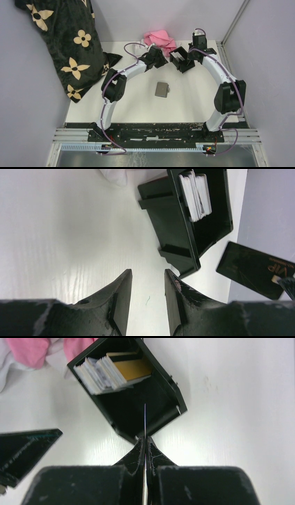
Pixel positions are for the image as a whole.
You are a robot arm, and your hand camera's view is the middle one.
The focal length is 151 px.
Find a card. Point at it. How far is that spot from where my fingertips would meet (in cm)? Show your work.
Where the fingertips would meet: pixel (148, 271), depth ≈ 14.9 cm
Card: pixel (252, 269), depth ≈ 20.2 cm
Ahead = object depth − fingertip depth = 20.2 − 14.9 = 5.3 cm
Right of the fingertips ≈ 14.1 cm
Down from the fingertips ≈ 0.4 cm
Total distance = √(ahead² + right² + down²) = √(5.3² + 14.1² + 0.4²) = 15.1 cm
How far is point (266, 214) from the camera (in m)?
0.48
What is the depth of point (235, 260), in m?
0.21
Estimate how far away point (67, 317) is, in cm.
3.8
